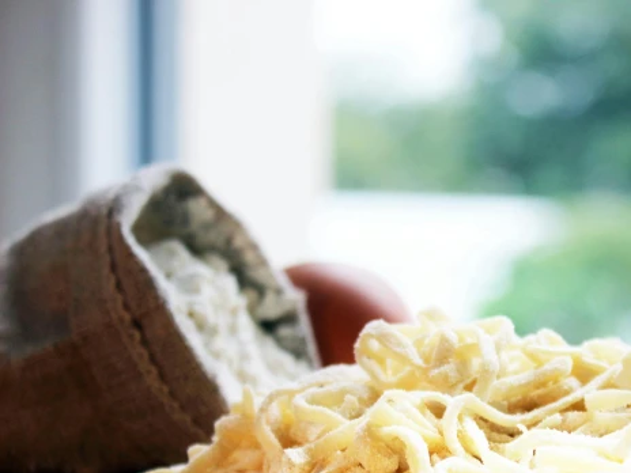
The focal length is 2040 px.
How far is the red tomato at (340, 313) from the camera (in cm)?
73.6
